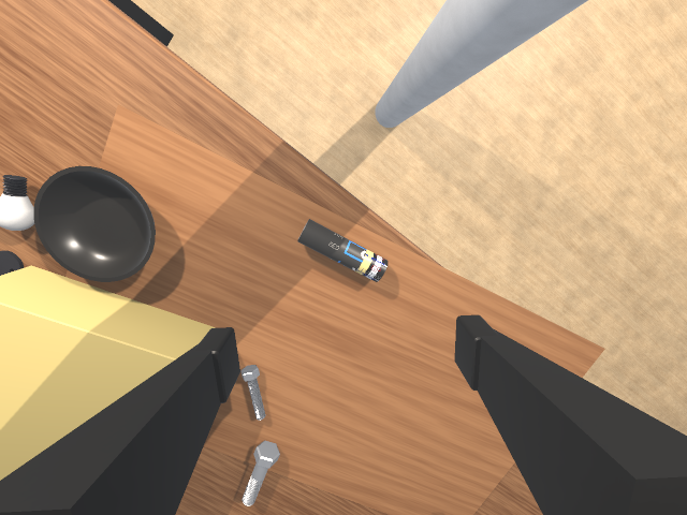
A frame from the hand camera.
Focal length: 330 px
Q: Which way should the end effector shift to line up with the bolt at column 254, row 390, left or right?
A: Left, as far as I can tell.
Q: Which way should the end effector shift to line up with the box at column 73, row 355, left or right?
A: Left, as far as I can tell.
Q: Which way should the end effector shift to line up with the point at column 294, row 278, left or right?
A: Left, as far as I can tell.
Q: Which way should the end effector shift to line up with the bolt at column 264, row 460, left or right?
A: Left, as far as I can tell.
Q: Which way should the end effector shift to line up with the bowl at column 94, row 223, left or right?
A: Left, as far as I can tell.
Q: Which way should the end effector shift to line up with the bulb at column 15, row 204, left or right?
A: Left, as far as I can tell.
